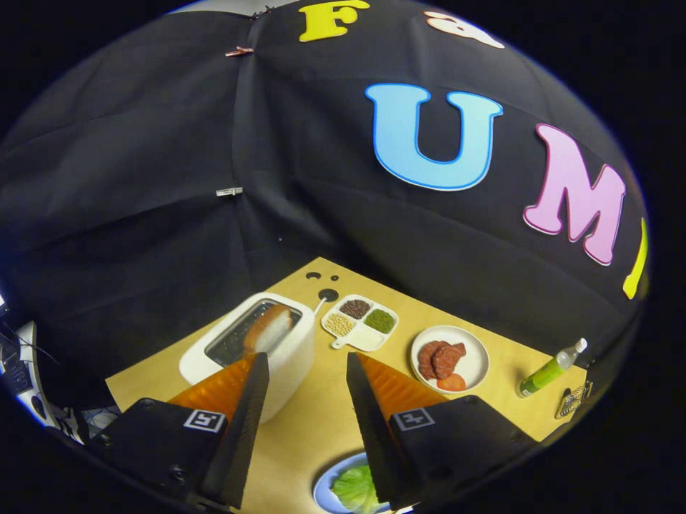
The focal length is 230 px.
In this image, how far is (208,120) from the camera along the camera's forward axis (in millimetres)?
556

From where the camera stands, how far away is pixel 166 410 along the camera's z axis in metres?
0.050

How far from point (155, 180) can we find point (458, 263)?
903 mm

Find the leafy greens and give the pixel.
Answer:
(356, 489)

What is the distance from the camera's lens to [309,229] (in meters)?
0.816

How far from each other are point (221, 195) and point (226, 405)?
0.817m

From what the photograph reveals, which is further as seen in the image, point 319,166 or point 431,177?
point 319,166

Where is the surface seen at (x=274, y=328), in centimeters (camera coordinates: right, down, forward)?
(-8.3, 10.2, 26.7)

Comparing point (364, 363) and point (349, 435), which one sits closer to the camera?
point (364, 363)

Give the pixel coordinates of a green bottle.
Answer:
(550, 370)

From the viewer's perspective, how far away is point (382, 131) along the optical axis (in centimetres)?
51.9

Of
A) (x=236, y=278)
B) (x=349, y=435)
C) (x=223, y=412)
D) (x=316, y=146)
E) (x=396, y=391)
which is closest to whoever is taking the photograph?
(x=223, y=412)

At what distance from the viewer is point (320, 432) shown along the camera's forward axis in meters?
0.281

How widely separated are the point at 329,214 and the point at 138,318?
0.778 m

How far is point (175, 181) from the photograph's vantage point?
0.555 metres

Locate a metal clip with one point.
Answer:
[573, 401]

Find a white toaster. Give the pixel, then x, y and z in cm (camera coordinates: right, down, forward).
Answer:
[289,368], at (-7.0, 17.8, 28.6)

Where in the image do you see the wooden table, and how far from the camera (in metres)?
[312, 421], 0.299 metres

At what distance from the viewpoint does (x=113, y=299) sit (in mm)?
455

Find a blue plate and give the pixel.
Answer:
(325,485)

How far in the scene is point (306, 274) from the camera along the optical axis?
70.5cm

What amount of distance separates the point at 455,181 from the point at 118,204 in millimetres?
894

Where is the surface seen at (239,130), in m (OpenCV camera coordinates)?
(-0.346, -0.524, 0.655)
